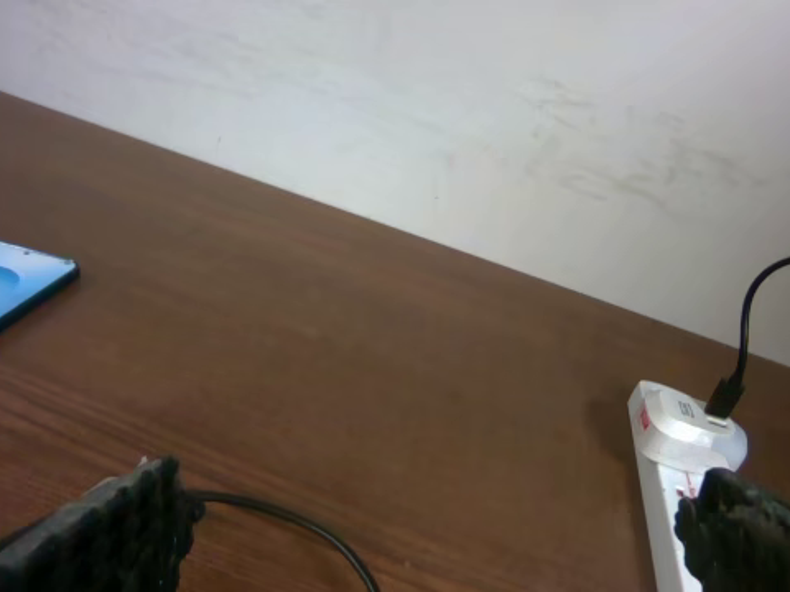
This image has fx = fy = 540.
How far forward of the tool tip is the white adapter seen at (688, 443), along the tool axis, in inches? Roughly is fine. About 8 inches, forward only.
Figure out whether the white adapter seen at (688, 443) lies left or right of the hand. Right, judging by the image.
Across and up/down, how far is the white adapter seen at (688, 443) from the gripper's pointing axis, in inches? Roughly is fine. Go 6 inches to the right and 6 inches down.
